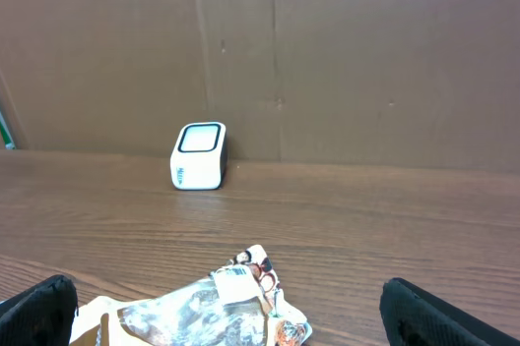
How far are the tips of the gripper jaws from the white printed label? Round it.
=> The white printed label lies roughly 9 inches from the fingertips.
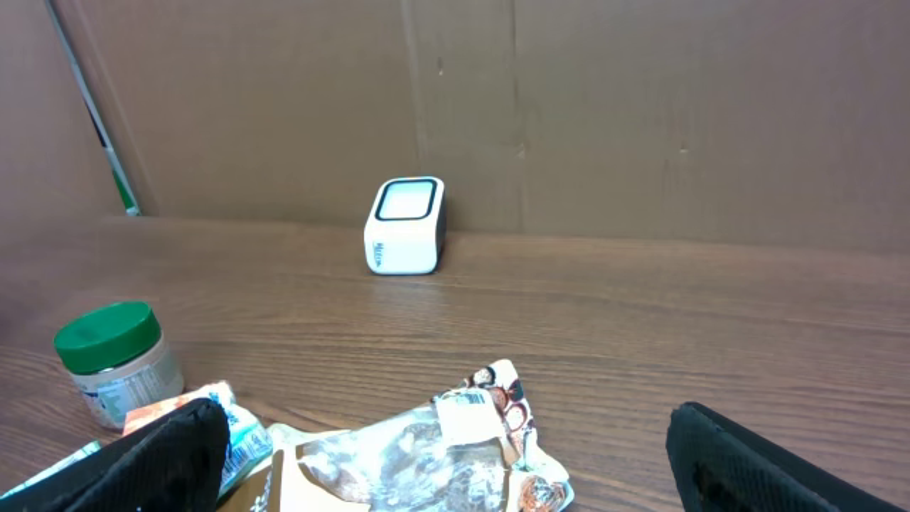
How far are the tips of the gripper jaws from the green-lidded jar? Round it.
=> The green-lidded jar lies roughly 14 inches from the fingertips.
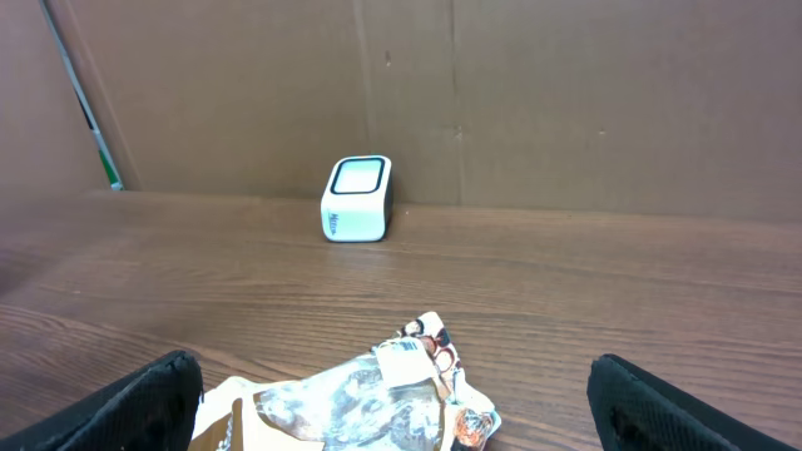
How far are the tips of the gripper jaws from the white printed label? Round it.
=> The white printed label lies roughly 9 inches from the fingertips.
